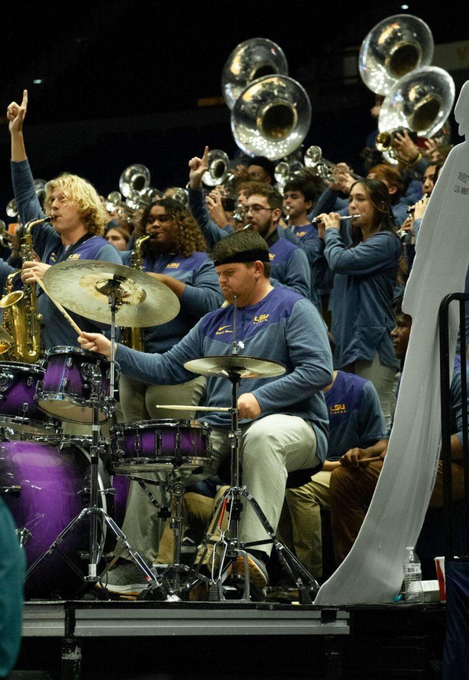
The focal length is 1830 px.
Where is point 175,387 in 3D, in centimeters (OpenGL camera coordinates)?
(-29, -23, -905)

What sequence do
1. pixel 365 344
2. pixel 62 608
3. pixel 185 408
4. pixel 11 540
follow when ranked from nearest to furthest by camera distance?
pixel 11 540 < pixel 62 608 < pixel 185 408 < pixel 365 344

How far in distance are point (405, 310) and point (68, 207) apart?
3858mm

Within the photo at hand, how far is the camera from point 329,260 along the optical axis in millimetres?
11031

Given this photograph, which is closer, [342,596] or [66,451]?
[342,596]

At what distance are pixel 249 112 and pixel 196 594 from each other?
324 inches

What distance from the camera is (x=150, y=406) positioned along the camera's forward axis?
9102 millimetres

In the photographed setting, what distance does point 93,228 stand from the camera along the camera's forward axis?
948 cm

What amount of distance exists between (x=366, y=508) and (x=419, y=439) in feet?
6.77

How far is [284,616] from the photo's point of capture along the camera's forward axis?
18.5ft

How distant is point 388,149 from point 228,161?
2.80 metres

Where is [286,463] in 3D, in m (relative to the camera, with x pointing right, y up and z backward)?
(0.21, -0.51, -7.52)

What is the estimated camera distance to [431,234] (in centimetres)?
580

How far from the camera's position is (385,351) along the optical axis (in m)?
10.7

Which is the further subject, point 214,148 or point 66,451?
point 214,148

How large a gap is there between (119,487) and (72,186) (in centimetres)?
185

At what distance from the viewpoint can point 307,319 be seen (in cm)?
795

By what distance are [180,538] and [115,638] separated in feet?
4.61

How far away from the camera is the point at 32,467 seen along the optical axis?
22.9 ft

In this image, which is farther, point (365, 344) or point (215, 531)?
point (365, 344)

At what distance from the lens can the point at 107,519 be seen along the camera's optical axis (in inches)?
262

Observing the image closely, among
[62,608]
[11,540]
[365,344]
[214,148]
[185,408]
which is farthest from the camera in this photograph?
[214,148]

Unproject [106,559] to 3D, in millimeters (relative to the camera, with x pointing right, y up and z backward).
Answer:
(-519, -890, -7414)
